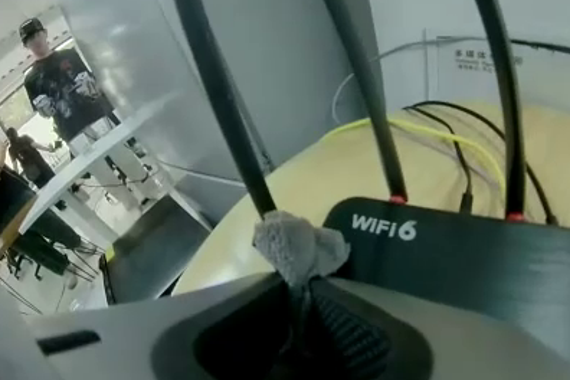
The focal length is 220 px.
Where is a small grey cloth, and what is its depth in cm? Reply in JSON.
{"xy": [304, 251], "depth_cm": 10.1}
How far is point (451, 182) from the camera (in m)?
0.186
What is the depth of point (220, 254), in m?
0.205
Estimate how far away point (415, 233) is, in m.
0.116
